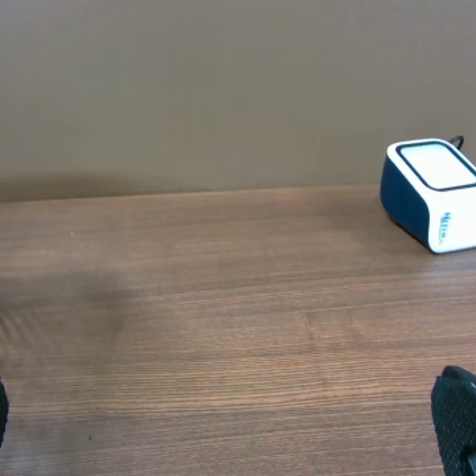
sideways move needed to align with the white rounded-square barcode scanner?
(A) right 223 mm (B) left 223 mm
A
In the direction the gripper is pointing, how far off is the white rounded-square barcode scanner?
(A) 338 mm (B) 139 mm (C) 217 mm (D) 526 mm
A
